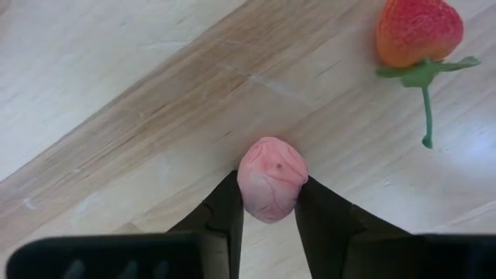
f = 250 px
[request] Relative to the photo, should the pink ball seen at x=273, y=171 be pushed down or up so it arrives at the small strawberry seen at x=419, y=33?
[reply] up
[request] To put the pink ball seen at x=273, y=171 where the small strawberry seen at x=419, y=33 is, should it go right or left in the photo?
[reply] right
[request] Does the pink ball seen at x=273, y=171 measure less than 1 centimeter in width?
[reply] no
